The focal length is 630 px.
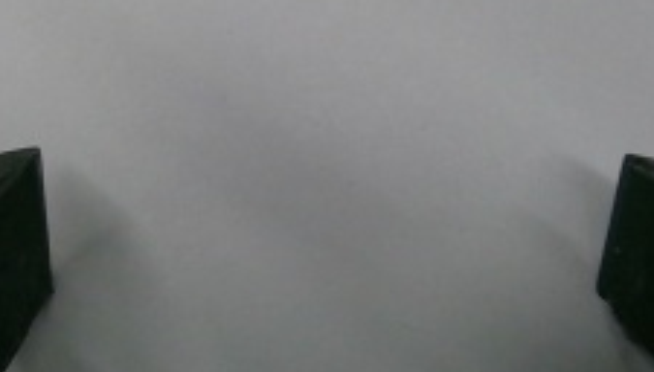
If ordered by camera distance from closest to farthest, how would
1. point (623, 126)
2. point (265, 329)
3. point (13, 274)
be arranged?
1. point (13, 274)
2. point (265, 329)
3. point (623, 126)

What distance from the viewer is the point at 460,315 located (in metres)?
0.10

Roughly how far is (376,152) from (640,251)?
0.139ft

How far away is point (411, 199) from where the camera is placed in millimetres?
107

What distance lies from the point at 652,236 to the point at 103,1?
0.10m

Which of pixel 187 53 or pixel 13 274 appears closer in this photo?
pixel 13 274

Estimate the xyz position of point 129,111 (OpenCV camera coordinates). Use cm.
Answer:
(-3.5, -1.3, 10.8)

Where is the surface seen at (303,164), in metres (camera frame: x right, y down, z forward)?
(-0.004, -0.004, 0.107)

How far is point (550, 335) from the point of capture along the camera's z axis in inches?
3.99

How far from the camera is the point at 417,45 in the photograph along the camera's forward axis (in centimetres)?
11.9

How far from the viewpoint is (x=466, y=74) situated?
11.8 centimetres

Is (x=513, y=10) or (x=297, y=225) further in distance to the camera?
(x=513, y=10)

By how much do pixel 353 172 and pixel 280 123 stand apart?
1.5cm

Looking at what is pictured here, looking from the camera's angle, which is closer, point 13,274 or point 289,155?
point 13,274

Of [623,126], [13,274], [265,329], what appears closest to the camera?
[13,274]

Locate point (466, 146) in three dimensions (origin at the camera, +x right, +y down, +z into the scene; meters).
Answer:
(0.024, -0.007, 0.112)

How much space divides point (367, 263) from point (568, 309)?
3.1 centimetres

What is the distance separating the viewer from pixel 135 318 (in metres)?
0.10

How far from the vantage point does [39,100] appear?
0.11 metres

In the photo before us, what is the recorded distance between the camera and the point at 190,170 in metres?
0.10

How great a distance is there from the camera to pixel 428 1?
12.4 centimetres

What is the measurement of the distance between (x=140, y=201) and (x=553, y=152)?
71mm
